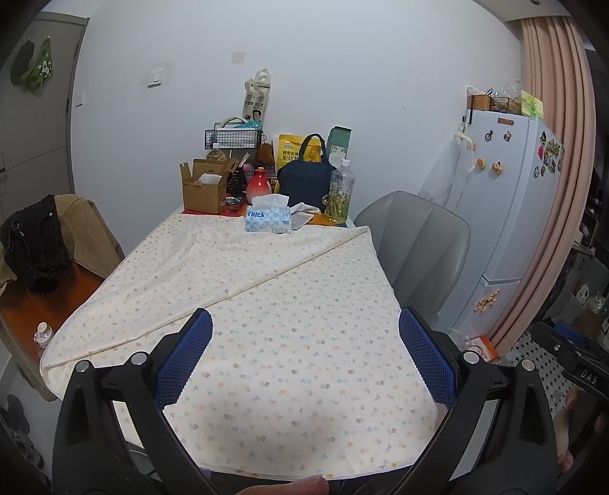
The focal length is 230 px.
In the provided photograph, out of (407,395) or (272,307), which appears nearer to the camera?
(407,395)

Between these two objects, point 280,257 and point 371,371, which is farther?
point 280,257

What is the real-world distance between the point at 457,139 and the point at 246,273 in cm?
135.1

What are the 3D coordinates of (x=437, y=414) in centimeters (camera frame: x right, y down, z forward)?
(21.7, 27.5, 25.8)

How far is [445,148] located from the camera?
1.111 m

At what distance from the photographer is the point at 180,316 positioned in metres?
0.367

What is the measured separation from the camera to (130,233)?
1.257 m

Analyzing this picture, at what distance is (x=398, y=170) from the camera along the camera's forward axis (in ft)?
3.913

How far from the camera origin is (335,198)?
0.815 meters

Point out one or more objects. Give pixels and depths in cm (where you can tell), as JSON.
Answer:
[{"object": "cardboard box", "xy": [204, 188], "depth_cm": 74.8}, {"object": "tissue box", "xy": [268, 221], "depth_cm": 67.3}, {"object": "clear bottle", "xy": [338, 198]}, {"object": "floral tablecloth", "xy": [289, 323], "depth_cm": 40.8}]

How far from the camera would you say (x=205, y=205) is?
77.6 cm

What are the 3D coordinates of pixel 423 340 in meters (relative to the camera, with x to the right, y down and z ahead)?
(0.050, 0.040, 0.082)

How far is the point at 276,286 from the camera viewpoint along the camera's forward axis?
49.7cm

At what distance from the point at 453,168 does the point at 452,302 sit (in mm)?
795

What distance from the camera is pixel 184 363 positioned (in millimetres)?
77

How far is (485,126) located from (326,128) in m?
0.897

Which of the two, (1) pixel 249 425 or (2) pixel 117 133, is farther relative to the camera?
(2) pixel 117 133

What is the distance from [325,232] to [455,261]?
0.421 metres
